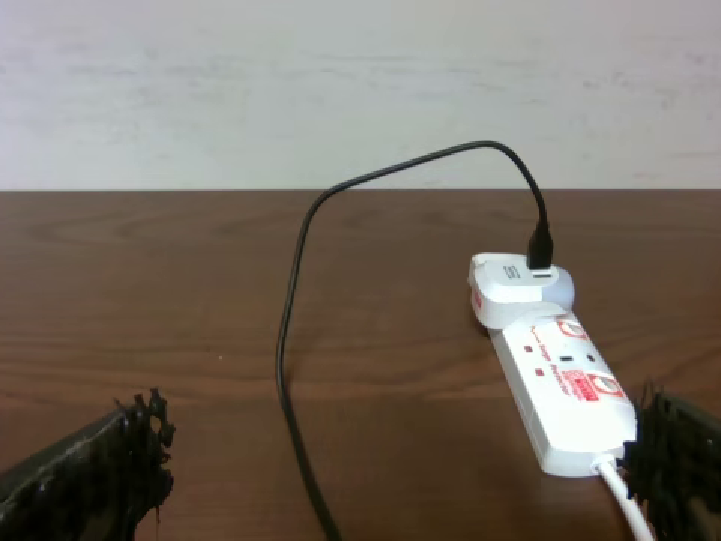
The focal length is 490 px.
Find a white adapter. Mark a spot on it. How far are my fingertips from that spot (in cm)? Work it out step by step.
Where the fingertips would meet: at (385, 447), depth: about 9.5 cm
White adapter: at (576, 408), depth: about 28.3 cm
Ahead = object depth - fingertip depth = 28.3 - 9.5 = 18.8 cm
Right of the fingertips: about 11.1 cm
Down from the fingertips: about 4.7 cm
Distance = sqrt(ahead^2 + right^2 + down^2) = sqrt(18.8^2 + 11.1^2 + 4.7^2) = 22.3 cm
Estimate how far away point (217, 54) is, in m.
0.533
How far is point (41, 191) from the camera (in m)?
0.601
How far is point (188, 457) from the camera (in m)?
0.280
